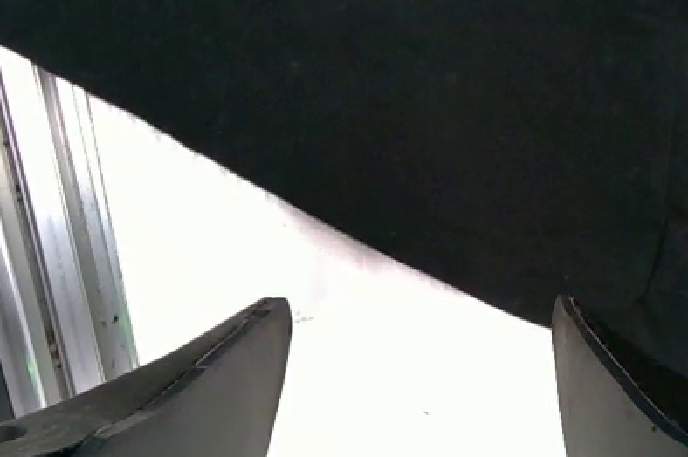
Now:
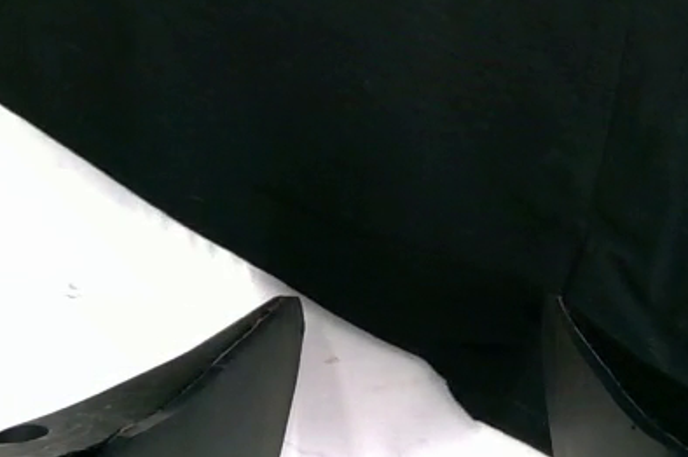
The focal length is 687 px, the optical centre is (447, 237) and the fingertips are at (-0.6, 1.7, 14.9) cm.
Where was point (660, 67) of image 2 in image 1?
out of view
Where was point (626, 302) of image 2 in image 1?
out of view
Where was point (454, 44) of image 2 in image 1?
[558, 104]
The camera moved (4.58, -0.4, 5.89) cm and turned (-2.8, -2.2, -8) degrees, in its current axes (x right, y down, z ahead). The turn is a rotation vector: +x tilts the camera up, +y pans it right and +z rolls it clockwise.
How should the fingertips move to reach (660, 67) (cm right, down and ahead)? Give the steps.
Same point in image 1: out of view, so can't triangulate
Depth by eye ~ 14.6 cm
Right of the camera = (x - centre x) * depth / focal length = (660 - 447) * 14.6 / 687 = 4.5 cm
Down from the camera = (y - centre y) * depth / focal length = (67 - 237) * 14.6 / 687 = -3.6 cm
From the fingertips = (right, down, depth) - fingertips = (4.5, -3.6, 14.6) - (-0.6, 1.7, 14.9) = (5.1, -5.3, -0.3) cm
Would the fingertips close on that exact spot? no
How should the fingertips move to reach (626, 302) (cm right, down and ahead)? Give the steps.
Same point in image 1: out of view, so can't triangulate
Depth by eye ~ 15.9 cm
Right of the camera = (x - centre x) * depth / focal length = (626 - 447) * 15.9 / 687 = 4.1 cm
Down from the camera = (y - centre y) * depth / focal length = (302 - 237) * 15.9 / 687 = 1.5 cm
From the fingertips = (right, down, depth) - fingertips = (4.1, 1.5, 15.9) - (-0.6, 1.7, 14.9) = (4.7, -0.2, 1.0) cm
Would the fingertips close on that exact spot? maybe
